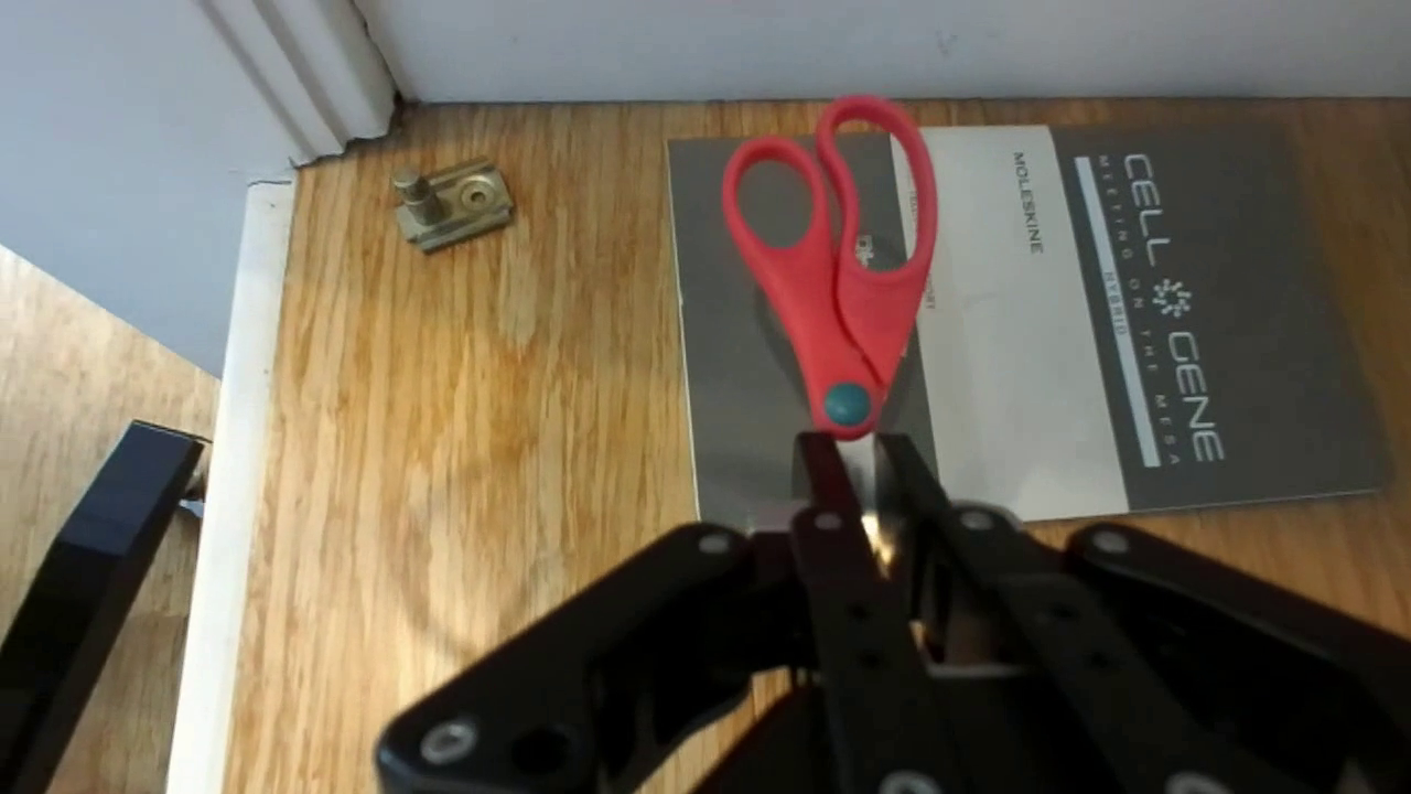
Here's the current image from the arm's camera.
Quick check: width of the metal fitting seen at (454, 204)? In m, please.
0.035
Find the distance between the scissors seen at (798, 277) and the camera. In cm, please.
18.5
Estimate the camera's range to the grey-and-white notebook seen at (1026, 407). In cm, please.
24.6
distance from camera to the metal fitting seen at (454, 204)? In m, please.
0.254
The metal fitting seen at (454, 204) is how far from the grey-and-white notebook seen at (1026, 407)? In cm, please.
18.7
